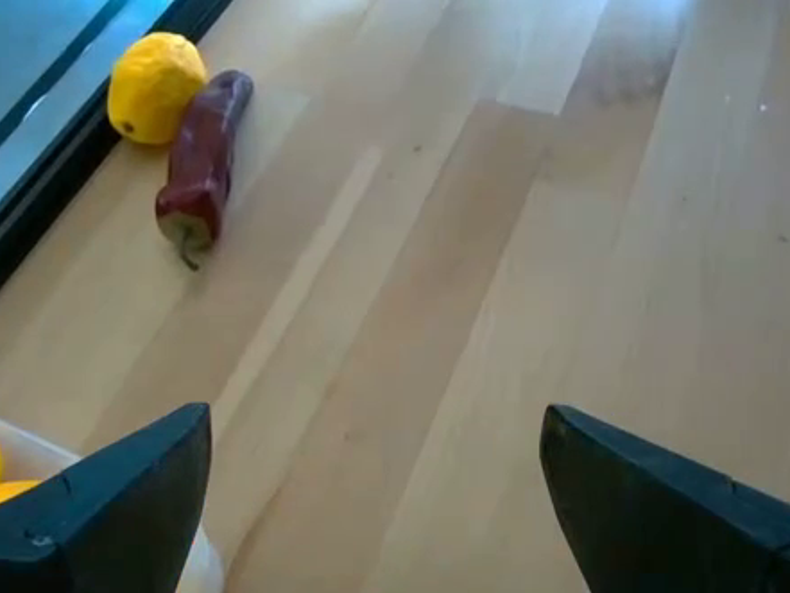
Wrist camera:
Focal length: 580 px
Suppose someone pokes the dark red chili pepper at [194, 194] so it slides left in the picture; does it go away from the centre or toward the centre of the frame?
away from the centre

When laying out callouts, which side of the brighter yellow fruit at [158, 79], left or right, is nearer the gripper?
right

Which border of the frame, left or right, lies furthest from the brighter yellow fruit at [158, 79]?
right

